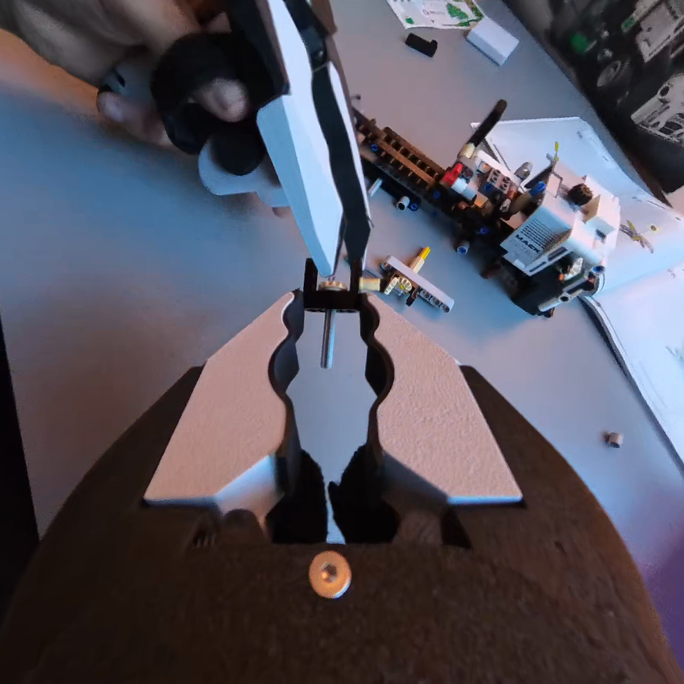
- distant one of the part-built white truck at (550, 232), the grey axle at (326, 340): part-built white truck
- the yellow axle at (425, 253) or the tan gear at (332, 286) farther away: yellow axle
- the spot at (192, 458) depth (from camera) (m): 0.07
- point-to-point distance the part-built white truck at (550, 232)–the tan gear at (332, 286) (m): 0.16
- less depth (the spot at (219, 474) vs the open instruction booklet at (663, 345)): spot at (219, 474)
- depth offset the spot at (655, 78) relative to the spot at (4, 54) (m): 0.17
- nearer of the spot at (221, 335) and the spot at (389, 238): spot at (221, 335)
- camera range to the spot at (445, 458) (m): 0.07
